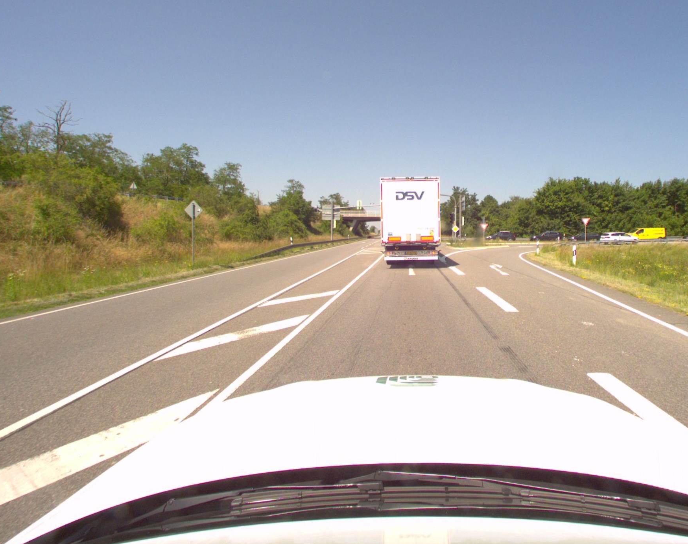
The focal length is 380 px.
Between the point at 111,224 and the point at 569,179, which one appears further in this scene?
the point at 569,179

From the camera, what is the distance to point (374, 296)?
901 cm

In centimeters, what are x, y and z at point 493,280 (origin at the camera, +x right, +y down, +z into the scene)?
(466, 26, 1132)

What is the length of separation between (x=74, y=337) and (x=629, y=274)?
16.0 meters

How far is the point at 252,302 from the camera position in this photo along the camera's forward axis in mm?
8895

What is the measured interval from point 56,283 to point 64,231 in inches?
264

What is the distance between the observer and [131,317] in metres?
7.90

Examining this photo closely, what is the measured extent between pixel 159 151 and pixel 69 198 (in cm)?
5385

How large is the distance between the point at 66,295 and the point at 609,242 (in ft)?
142

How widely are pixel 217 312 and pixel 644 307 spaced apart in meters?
8.36

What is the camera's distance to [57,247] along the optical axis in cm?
1670

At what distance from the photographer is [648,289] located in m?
8.95

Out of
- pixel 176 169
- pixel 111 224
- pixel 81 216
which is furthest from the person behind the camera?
pixel 176 169

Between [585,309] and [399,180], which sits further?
[399,180]

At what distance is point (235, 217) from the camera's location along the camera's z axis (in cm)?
3952

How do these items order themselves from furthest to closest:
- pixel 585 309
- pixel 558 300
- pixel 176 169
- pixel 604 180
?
pixel 176 169
pixel 604 180
pixel 558 300
pixel 585 309

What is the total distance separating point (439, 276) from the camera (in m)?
12.7

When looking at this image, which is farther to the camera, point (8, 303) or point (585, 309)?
point (8, 303)

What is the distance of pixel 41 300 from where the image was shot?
32.9 feet

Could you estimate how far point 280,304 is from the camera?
8.51 meters

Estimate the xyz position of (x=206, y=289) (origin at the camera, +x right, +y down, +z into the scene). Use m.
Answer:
(-3.72, 0.43, 11.53)

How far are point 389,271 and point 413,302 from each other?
23.1 ft

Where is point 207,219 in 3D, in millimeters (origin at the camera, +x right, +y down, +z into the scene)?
(-11869, -4765, 36273)
